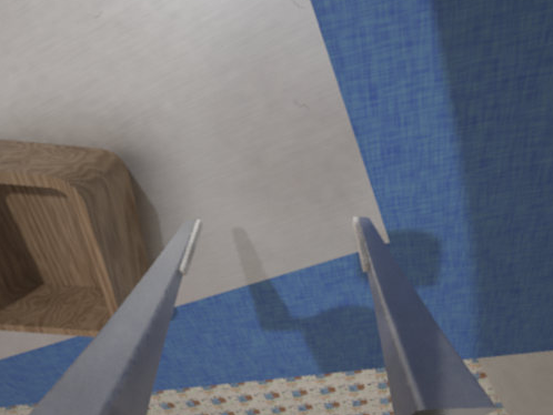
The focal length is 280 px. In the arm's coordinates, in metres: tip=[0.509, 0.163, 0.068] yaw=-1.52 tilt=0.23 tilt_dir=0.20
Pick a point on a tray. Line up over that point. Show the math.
Tray: pixel (38, 235)
Where the gripper would land: (282, 190)
Gap right in the picture ≈ -0.168 m
Gap up in the picture ≈ -0.034 m
Picture right, in the arm's axes = (cos(yaw), sin(yaw)) = (cos(-1.52), sin(-1.52)) = (0.051, -0.999)
Picture up, in the arm's axes = (-sin(yaw), cos(yaw)) = (0.999, 0.051)
Move = gap right · picture right + gap up · picture up = -0.168 · (0.051, -0.999) + (-0.034) · (0.999, 0.051) = (-0.043, 0.166) m
New position = tip + move = (0.509, 0.163) + (-0.043, 0.166) = (0.466, 0.329) m
Length of the move = √((-0.043)² + 0.166²) = 0.171 m
Lined up already (within 0.02 m)? 0.171 ≥ 0.02, so no
